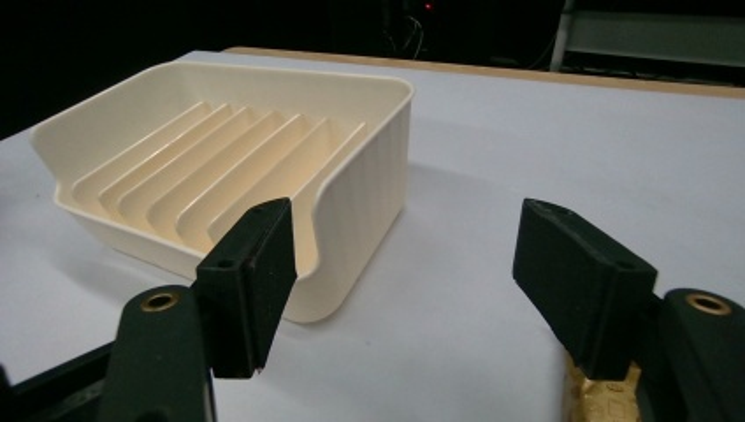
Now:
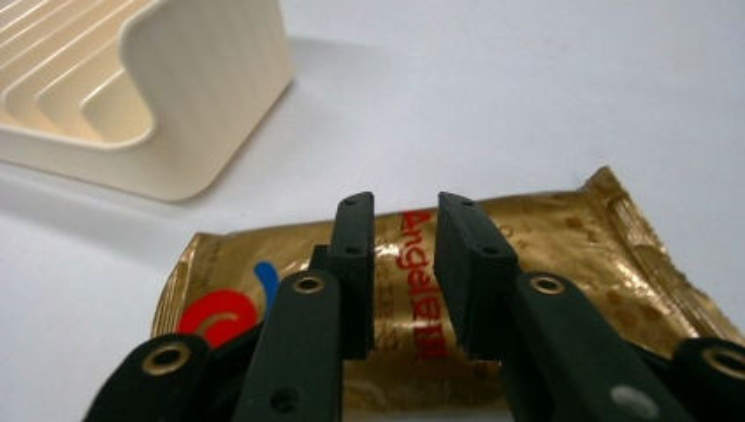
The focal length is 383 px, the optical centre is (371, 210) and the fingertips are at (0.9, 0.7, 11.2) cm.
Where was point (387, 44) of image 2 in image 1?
[488, 176]
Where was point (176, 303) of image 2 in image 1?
out of view
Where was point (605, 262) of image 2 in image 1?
out of view
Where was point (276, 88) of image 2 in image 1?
[392, 216]
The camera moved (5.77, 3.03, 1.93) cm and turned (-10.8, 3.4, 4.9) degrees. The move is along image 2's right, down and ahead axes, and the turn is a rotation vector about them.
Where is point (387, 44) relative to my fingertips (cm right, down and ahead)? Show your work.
Same point in image 1: (488, 176)
Lens distortion: small
Corrected for the turn = (488, 176) rotated by (10.8, -3.4, -4.9) degrees = (461, 93)
Parallax in x = 461 - 387 = 74 px
Pixels from centre = 461 - 371 = 90 px
Depth = (focal length · move right - pixels from centre · move ahead) / parallax = (383 · 5.77 - 90 · 1.93) / 74 = (2209.91 - 173.7) / 74 = 2036.21 / 74 = 27.5 cm
Right of the camera = (x - centre x) · depth / focal length = (387 - 371) · 27.5 / 383 = 1.1 cm
Down from the camera = (y - centre y) · depth / focal length = (44 - 210) · 27.5 / 383 = -11.9 cm
From the fingertips = (right, down, depth) - fingertips = (1.1, -11.9, 27.5) - (0.9, 0.7, 11.2) = (0.2, -12.6, 16.3) cm
Would closing now pinch that exact spot? no
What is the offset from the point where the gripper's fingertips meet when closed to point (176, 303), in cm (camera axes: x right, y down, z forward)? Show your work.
Same point in image 1: out of view, so can't triangulate
Depth by eye ≈ 13.8 cm
Right of the camera = (x - centre x) · depth / focal length = (176 - 371) · 13.8 / 383 = -7.0 cm
Down from the camera = (y - centre y) · depth / focal length = (303 - 210) · 13.8 / 383 = 3.4 cm
From the fingertips = (right, down, depth) - fingertips = (-7.0, 3.4, 13.8) - (0.9, 0.7, 11.2) = (-7.9, 2.7, 2.6) cm
Would closing now pinch that exact spot? no
